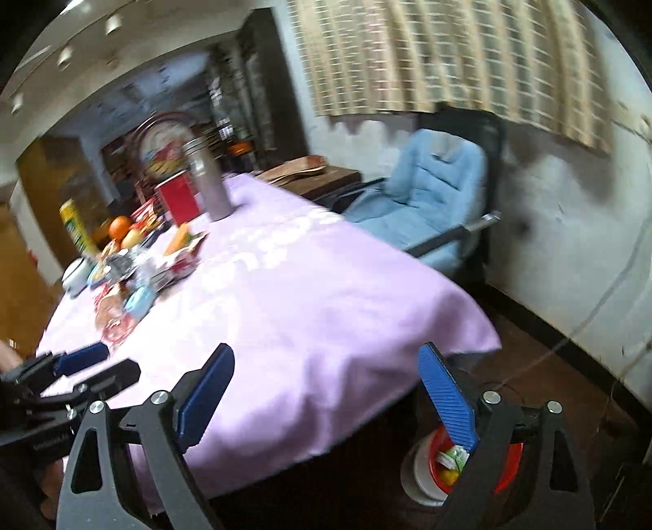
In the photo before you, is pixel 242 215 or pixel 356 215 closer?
pixel 242 215

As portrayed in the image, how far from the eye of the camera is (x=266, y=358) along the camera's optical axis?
0.707ft

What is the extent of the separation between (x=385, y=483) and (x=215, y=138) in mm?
4736

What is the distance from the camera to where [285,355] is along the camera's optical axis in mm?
214

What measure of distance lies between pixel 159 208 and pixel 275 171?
3.361ft

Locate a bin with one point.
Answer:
[509, 469]

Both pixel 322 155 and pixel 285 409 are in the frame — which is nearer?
pixel 285 409

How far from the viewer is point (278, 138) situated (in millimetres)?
1674

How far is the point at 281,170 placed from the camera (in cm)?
151.4

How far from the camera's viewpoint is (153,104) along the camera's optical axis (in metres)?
2.662

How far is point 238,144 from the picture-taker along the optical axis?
268.5cm

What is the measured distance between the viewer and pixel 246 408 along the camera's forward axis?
0.179 meters

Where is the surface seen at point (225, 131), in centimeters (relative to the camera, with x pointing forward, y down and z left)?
(307.1, -219.0, 151.3)

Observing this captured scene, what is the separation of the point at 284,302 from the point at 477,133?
67.9cm

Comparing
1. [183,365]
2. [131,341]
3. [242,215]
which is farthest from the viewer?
[242,215]

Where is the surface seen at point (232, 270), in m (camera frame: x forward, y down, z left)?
(0.359, -0.013, 0.143)

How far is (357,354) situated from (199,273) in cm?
30.8

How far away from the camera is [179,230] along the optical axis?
46.3 centimetres
